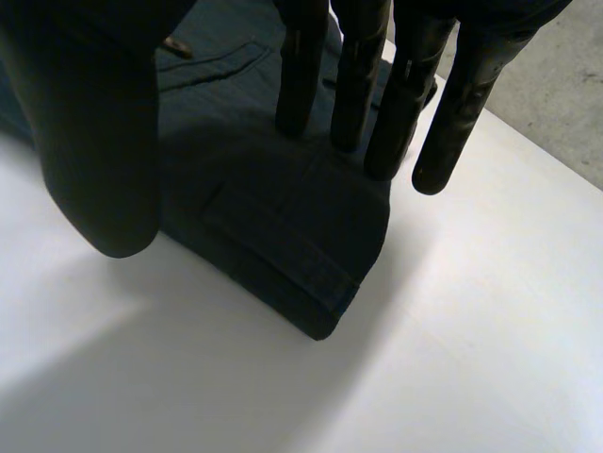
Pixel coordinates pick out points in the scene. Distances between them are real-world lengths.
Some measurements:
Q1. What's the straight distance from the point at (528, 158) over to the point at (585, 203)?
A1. 87 millimeters.

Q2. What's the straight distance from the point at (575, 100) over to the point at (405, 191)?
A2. 394 millimeters.

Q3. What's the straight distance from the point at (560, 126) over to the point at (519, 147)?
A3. 105 millimeters.

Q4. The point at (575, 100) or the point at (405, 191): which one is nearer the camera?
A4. The point at (405, 191).

